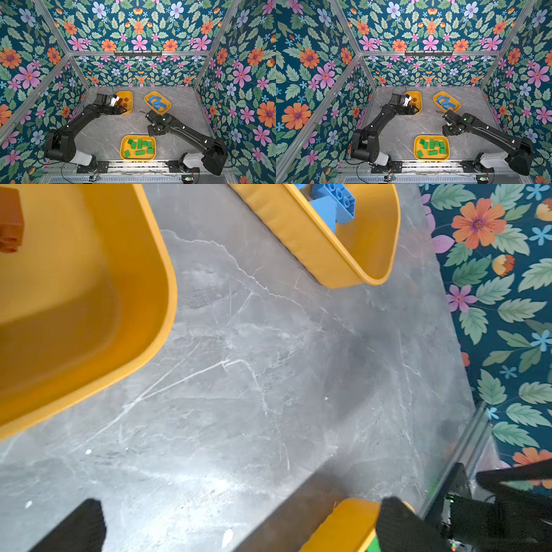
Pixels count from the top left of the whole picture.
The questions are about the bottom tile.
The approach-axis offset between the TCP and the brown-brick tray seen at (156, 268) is 12.6 cm.
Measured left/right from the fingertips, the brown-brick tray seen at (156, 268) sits 5.2 cm to the left.
